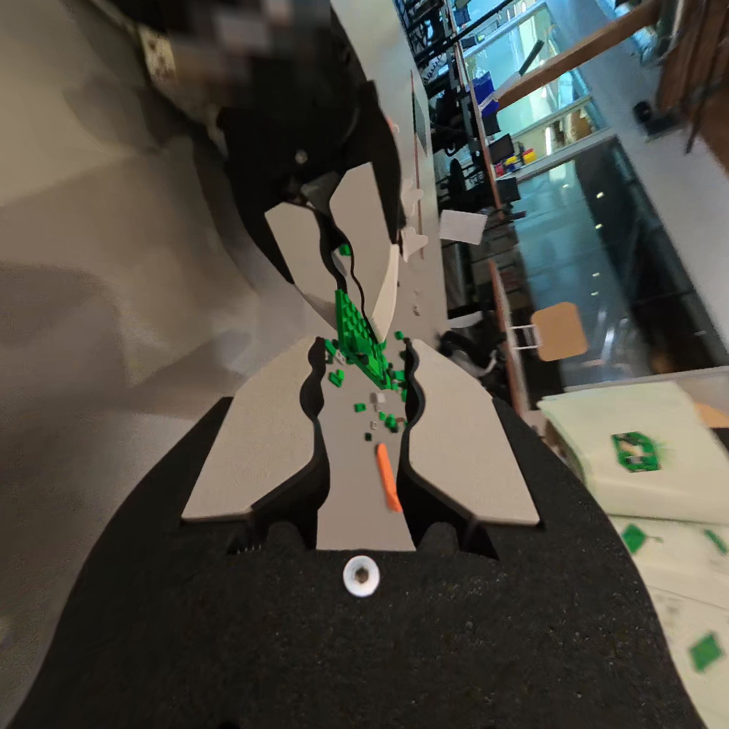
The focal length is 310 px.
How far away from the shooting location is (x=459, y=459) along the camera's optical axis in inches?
2.89

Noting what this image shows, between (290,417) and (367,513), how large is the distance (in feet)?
0.787

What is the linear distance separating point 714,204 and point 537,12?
3849 mm

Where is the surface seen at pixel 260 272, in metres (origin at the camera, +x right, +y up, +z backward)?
(-0.078, 0.070, -0.231)

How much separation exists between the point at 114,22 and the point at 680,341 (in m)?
4.619

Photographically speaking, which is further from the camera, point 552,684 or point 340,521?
point 340,521

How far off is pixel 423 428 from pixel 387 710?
5.3cm

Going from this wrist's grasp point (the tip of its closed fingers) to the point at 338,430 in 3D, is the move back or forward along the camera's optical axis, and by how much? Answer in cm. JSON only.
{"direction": "forward", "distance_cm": 13.2}

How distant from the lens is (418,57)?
3698 millimetres

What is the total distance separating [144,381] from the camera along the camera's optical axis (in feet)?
0.492

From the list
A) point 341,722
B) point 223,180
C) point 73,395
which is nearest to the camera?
point 341,722

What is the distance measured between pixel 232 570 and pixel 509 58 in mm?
6422

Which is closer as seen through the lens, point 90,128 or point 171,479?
point 171,479

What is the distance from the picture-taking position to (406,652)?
0.136 feet

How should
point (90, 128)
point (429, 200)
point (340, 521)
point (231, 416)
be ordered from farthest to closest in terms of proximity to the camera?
point (429, 200) > point (340, 521) > point (90, 128) > point (231, 416)

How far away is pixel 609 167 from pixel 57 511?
625.5 centimetres

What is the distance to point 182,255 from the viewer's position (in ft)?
0.589

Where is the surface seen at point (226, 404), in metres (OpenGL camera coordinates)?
(-0.040, -0.012, -0.089)

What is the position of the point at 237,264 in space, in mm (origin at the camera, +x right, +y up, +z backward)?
(-89, 70, -214)

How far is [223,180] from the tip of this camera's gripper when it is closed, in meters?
0.175

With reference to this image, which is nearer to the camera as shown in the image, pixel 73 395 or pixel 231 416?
pixel 231 416

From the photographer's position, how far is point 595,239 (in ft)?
13.510

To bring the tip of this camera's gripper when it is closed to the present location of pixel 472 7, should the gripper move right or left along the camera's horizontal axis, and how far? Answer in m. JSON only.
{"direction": "right", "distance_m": 1.527}

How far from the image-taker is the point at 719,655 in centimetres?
32.0

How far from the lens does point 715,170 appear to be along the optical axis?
3527 mm

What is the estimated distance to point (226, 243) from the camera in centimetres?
20.9

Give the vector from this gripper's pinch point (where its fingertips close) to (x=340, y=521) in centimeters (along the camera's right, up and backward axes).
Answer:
(-2.0, -13.9, -11.0)
